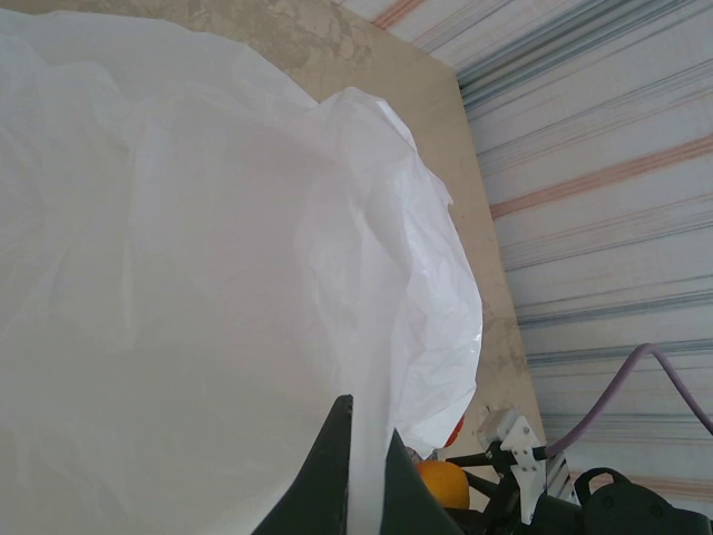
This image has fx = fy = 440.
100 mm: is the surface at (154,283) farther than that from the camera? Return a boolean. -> True
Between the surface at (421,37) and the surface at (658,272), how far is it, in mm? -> 535 mm.
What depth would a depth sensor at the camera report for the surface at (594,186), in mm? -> 738 mm.
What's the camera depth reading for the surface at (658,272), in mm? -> 690 mm.
